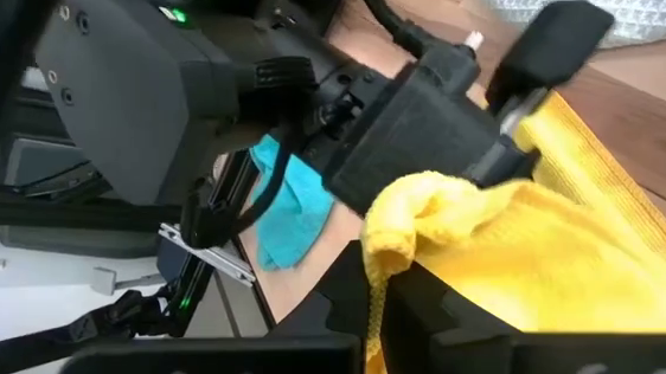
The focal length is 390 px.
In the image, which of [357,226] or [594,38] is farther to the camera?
[357,226]

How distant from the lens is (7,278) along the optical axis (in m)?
2.320

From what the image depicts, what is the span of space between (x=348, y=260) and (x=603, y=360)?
58 mm

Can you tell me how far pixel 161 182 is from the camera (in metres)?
0.109

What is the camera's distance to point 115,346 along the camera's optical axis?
0.112 ft

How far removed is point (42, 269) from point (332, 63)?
299.5cm

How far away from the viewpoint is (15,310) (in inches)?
88.48

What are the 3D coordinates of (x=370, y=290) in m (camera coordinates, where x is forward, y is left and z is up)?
(0.082, -0.008, -0.022)

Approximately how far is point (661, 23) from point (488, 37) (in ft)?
0.362

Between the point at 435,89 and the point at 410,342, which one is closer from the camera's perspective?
the point at 410,342

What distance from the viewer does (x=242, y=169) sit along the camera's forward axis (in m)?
0.570

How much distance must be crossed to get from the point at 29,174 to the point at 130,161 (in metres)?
1.938

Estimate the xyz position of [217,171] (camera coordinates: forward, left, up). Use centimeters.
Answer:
(64.5, 19.4, 2.7)

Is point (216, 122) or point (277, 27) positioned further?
point (277, 27)

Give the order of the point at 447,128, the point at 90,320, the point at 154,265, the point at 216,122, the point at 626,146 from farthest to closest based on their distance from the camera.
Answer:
the point at 154,265 > the point at 90,320 > the point at 626,146 > the point at 447,128 > the point at 216,122

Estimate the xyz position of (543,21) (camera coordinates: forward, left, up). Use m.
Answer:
(0.156, -0.086, 0.068)

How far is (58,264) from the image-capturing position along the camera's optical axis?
2483mm

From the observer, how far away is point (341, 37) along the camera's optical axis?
0.451 metres

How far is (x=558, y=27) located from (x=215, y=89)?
13.5 centimetres

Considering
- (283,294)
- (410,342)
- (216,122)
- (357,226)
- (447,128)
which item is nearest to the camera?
(410,342)

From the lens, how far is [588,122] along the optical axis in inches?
9.46

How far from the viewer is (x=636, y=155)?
21.9 cm

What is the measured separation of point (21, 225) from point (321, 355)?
0.549 m
